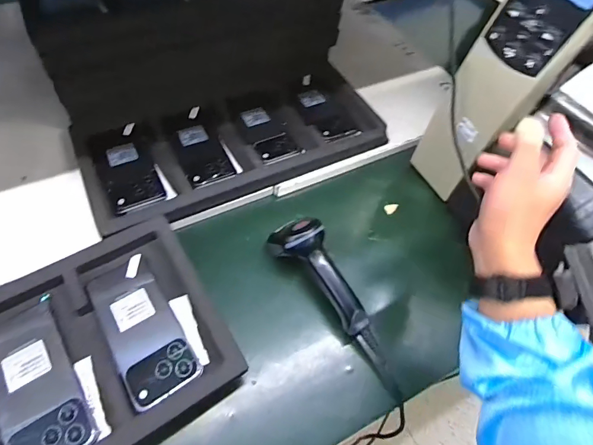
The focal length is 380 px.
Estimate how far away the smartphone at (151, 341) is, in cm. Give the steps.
Edge pixels: (109, 271), (171, 394)
Actual span across the line of sight ≈ 15.5 cm
Span in the image = √((171 − 109)² + (394 − 271)²) = 138 px
Distance from the camera = focal length × actual span / span in the image = 380 × 15.5 / 138 = 42.7 cm
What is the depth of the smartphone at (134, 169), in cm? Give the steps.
Edge pixels: (110, 133), (140, 207)
Actual span across the line of sight ≈ 12.0 cm
Span in the image = √((140 − 110)² + (207 − 133)²) = 80 px
Distance from the camera = focal length × actual span / span in the image = 380 × 12.0 / 80 = 57.0 cm
